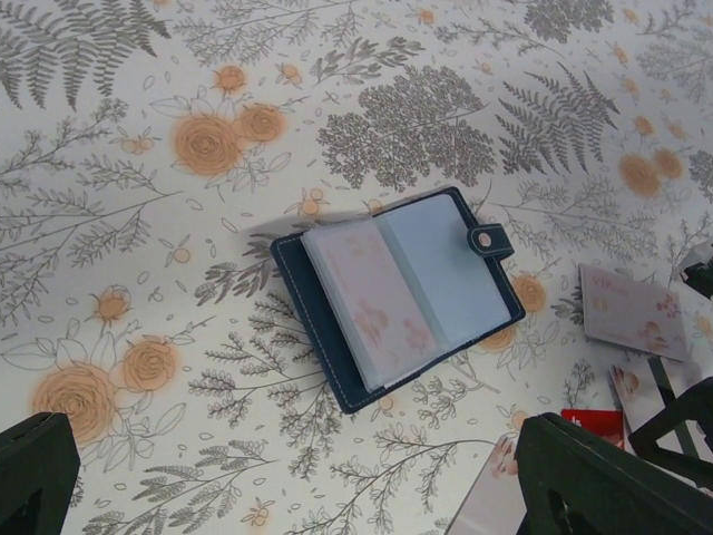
Left of the end effector or right of it, where's the card holder seen at (394, 294)?
right
Along the line the hand is pointing, how far ahead of the fingertips does the card holder seen at (394, 294) lie? Measure in centimeters. No need to be exact.
18
